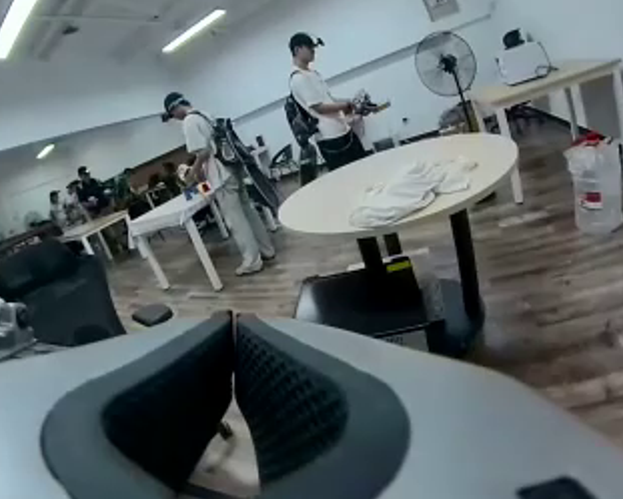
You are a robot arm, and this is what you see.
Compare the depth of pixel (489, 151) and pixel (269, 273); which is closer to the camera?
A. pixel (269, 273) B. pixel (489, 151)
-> B
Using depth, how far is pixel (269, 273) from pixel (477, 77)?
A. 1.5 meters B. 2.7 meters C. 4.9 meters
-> C
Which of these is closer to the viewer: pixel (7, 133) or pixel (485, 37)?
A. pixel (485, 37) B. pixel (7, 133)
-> B
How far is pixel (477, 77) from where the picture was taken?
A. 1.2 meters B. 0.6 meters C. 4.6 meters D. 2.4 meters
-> C
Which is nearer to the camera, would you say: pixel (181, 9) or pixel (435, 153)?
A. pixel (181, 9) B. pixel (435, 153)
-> B
